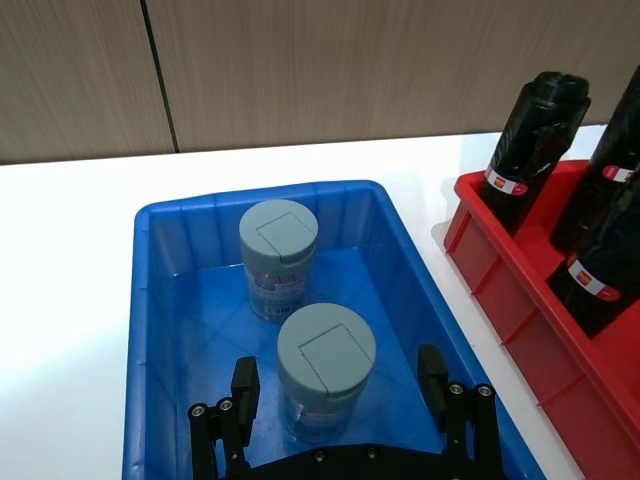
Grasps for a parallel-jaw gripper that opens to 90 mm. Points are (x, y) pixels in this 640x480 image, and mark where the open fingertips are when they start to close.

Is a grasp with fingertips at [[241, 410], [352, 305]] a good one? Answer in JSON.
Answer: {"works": true}

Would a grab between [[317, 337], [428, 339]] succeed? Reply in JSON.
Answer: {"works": false, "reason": "finger_hits_object"}

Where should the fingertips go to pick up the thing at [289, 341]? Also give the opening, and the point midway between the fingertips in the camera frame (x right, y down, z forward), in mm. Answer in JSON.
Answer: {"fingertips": [[257, 353], [385, 386]], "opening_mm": 71, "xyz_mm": [-1, 72, 212]}

